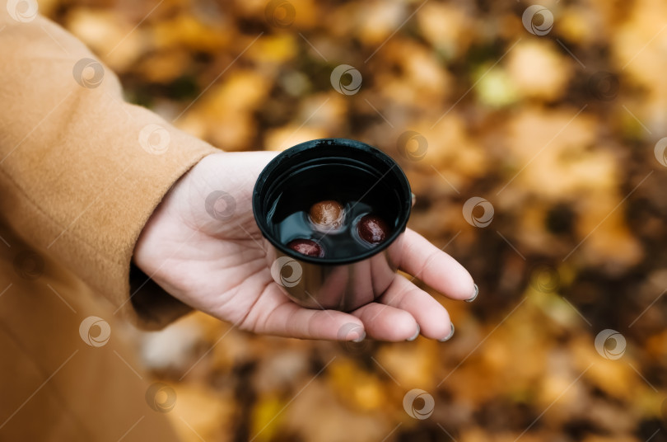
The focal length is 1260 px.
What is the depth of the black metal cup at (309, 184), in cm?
65.2
